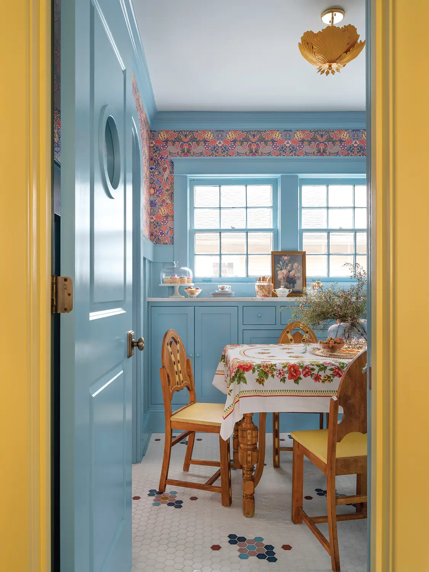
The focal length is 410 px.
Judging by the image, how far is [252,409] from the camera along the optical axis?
215cm

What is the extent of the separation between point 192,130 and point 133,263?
184cm

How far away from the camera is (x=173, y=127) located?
4.18 meters

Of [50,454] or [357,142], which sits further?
[357,142]

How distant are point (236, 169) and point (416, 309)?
360 centimetres

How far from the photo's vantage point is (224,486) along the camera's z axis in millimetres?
2361

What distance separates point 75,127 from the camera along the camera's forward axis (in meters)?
1.03

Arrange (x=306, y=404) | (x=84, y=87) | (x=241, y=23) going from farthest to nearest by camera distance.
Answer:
(x=241, y=23) → (x=306, y=404) → (x=84, y=87)

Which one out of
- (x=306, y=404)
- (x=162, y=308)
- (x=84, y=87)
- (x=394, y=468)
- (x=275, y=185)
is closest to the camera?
(x=394, y=468)

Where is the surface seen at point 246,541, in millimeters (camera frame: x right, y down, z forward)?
(159, 1273, 2031)

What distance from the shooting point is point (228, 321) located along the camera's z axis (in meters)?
3.71

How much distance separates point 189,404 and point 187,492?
1.75 feet

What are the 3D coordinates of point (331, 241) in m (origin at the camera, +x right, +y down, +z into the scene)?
(1.28, -0.49, 4.45)

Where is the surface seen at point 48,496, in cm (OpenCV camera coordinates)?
(-37, 47, 91)

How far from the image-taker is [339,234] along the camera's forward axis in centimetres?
446

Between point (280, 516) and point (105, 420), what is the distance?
1442mm

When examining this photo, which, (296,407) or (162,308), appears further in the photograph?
(162,308)

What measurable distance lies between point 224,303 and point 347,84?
2199 millimetres

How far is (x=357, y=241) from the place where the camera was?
14.7 feet

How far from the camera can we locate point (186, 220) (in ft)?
13.9

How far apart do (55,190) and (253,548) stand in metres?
1.86

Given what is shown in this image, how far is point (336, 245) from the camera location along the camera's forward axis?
4449 mm

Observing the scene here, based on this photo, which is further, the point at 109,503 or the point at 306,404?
the point at 306,404
